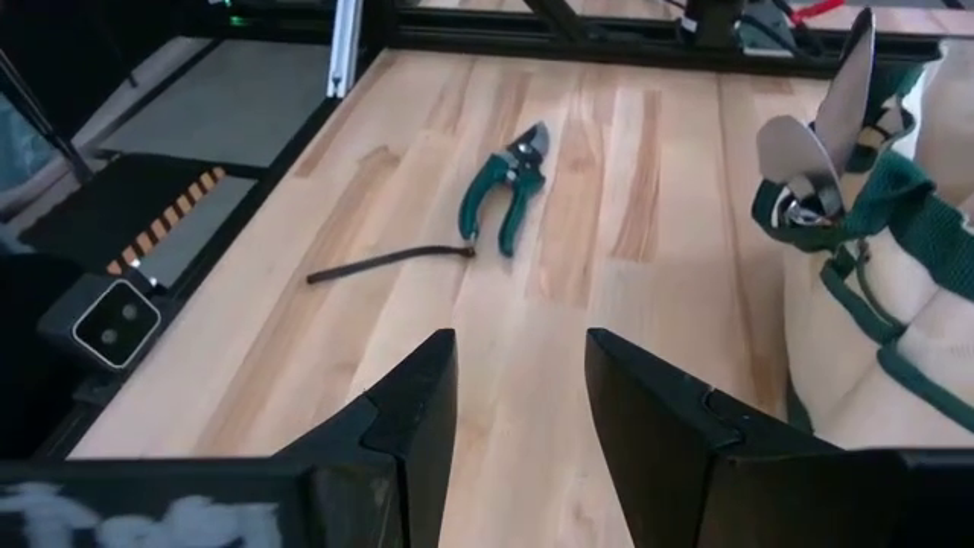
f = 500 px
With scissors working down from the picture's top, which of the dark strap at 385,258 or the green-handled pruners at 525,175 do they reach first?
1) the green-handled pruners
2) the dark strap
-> 1
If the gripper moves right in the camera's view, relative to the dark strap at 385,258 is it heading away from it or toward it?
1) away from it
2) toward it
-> 1
